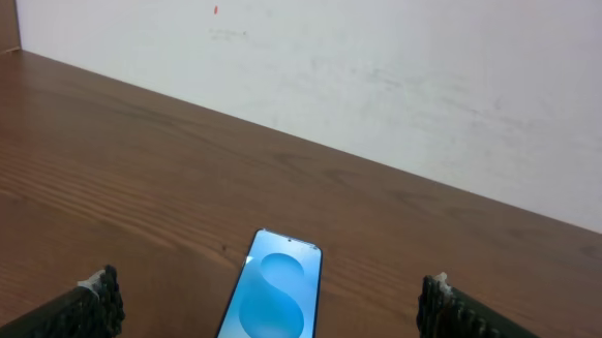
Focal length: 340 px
gripper approach offset of the phone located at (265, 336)	10.9 cm
Up/down to aim the gripper at the phone (camera frame)	down
the phone lateral displacement relative to the gripper	0.6 cm to the left
